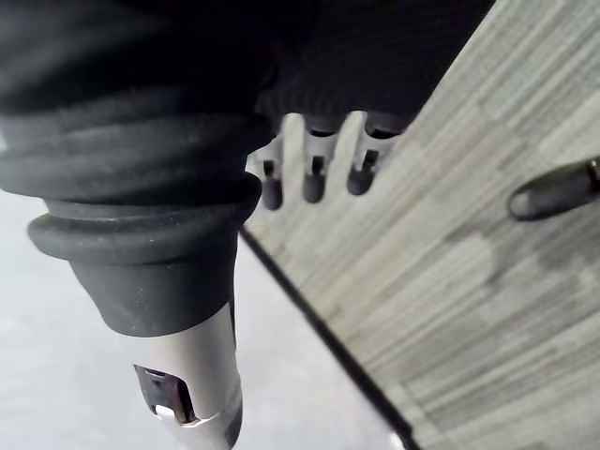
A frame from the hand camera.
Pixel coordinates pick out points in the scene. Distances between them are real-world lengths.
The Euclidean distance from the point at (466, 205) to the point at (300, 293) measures 42.4 centimeters.
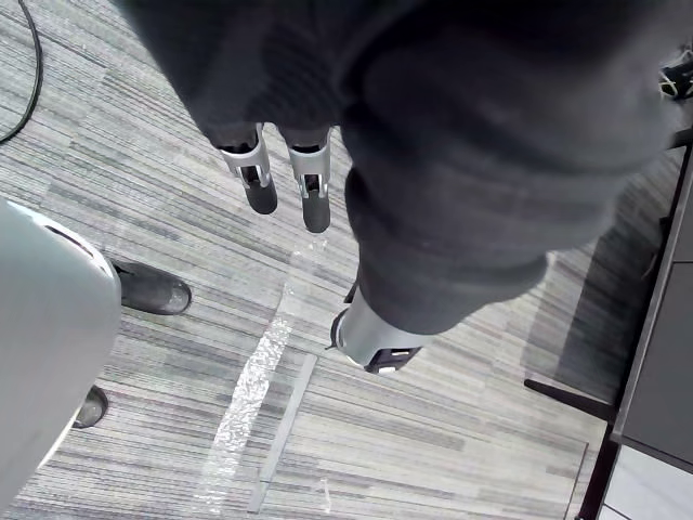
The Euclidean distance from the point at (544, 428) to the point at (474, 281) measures 107.3 centimeters.
